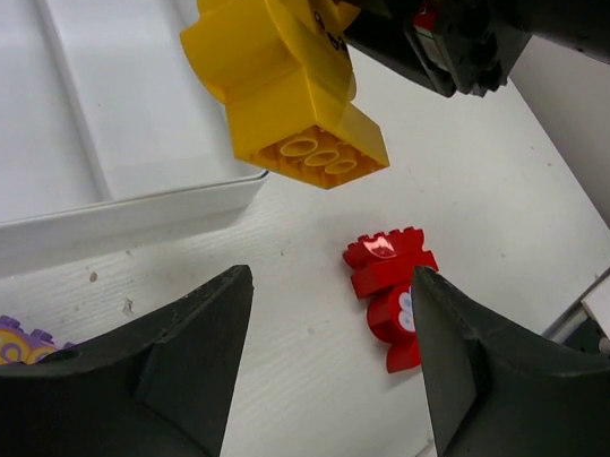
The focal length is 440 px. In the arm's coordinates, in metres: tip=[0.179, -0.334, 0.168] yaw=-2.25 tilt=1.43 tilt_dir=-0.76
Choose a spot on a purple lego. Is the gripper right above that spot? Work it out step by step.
Purple lego: pixel (10, 345)
Spot straight below the gripper: (220, 368)
Offset right in the image ≈ -0.104 m
Offset up in the image ≈ -0.006 m, after correcting for the viewing angle (in raw pixels, the point is above the landing spot)
Image right, in the arm's axes = (cos(yaw), sin(yaw)) = (cos(-2.25), sin(-2.25)) = (-0.628, -0.778)
Image up, in the arm's axes = (-sin(yaw), cos(yaw)) = (0.778, -0.628)
Move = offset right × image right + offset up × image up = -0.104 × (-0.628, -0.778) + (-0.006) × (0.778, -0.628) = (0.061, 0.085) m
New position = tip + move = (0.179, -0.334) + (0.061, 0.085) = (0.240, -0.249) m
Distance to move = √(0.061² + 0.085²) = 0.105 m
Lined up (within 0.02 m)? 0.105 ≥ 0.02, so no
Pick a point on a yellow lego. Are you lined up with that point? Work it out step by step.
Yellow lego: pixel (265, 48)
Spot straight below the gripper: (220, 368)
Offset right in the image ≈ -0.042 m, after correcting for the viewing angle (in raw pixels, the point is right of the landing spot)
Offset up in the image ≈ 0.050 m
Image right, in the arm's axes = (cos(yaw), sin(yaw)) = (cos(-2.25), sin(-2.25)) = (-0.628, -0.778)
Image up, in the arm's axes = (-sin(yaw), cos(yaw)) = (0.778, -0.628)
Move = offset right × image right + offset up × image up = -0.042 × (-0.628, -0.778) + 0.050 × (0.778, -0.628) = (0.065, 0.001) m
New position = tip + move = (0.179, -0.334) + (0.065, 0.001) = (0.244, -0.333) m
Distance to move = √(0.065² + 0.001²) = 0.065 m
Lined up (within 0.02 m)? 0.065 ≥ 0.02, so no
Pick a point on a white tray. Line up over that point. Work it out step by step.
White tray: pixel (104, 119)
Spot straight below the gripper: (220, 368)
Offset right in the image ≈ -0.103 m
Offset up in the image ≈ 0.152 m
Image right, in the arm's axes = (cos(yaw), sin(yaw)) = (cos(-2.25), sin(-2.25)) = (-0.628, -0.778)
Image up, in the arm's axes = (-sin(yaw), cos(yaw)) = (0.778, -0.628)
Move = offset right × image right + offset up × image up = -0.103 × (-0.628, -0.778) + 0.152 × (0.778, -0.628) = (0.183, -0.015) m
New position = tip + move = (0.179, -0.334) + (0.183, -0.015) = (0.362, -0.349) m
Distance to move = √(0.183² + (-0.015)²) = 0.184 m
Already lined up (within 0.02 m)? 0.184 ≥ 0.02, so no
